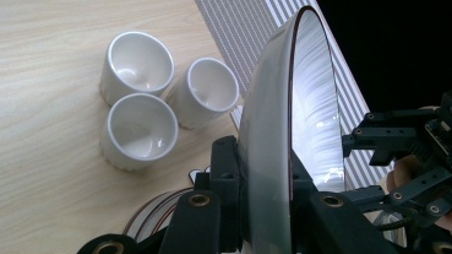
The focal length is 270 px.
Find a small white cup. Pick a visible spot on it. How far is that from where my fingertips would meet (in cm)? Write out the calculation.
Where the fingertips would meet: at (248, 165), depth ≈ 11.4 cm
Small white cup: at (139, 64), depth ≈ 29.0 cm
Ahead = object depth − fingertip depth = 29.0 − 11.4 = 17.6 cm
Right of the fingertips ≈ -10.5 cm
Down from the fingertips ≈ -9.8 cm
Total distance = √(ahead² + right² + down²) = √(17.6² + (-10.5)² + (-9.8)²) = 22.7 cm
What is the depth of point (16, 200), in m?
0.230
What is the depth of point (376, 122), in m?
0.235
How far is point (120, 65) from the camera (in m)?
0.284
